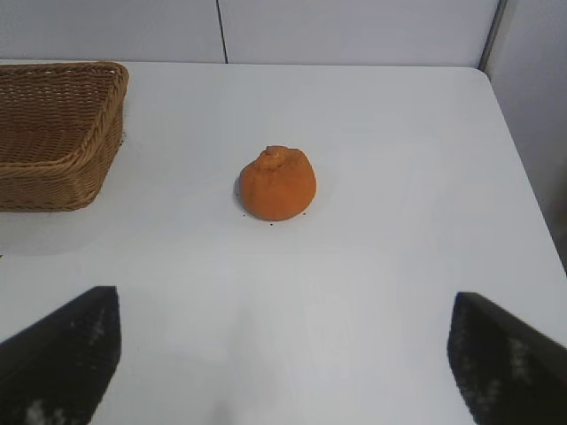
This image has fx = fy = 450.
How far is the bench near (x=372, y=293) to the surface at (x=300, y=173)? Round it. Say it as you would aloud.
Fourteen centimetres.
Next, the distance between the surface at (x=345, y=90) and the surface at (x=468, y=378). Round it. Say it as you would aloud.
Fifty-seven centimetres.
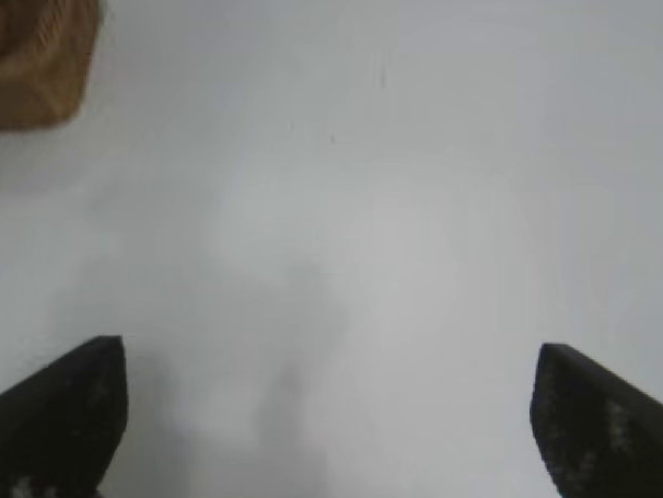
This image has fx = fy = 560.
How far is the basket near (x=33, y=88) to the surface at (x=183, y=48)? Round it. Say it as you would aloud.
Thirteen centimetres.
Next, the distance between the surface at (x=72, y=184) and the surface at (x=282, y=467). Round it. Say it as you would aloud.
Twenty-six centimetres.
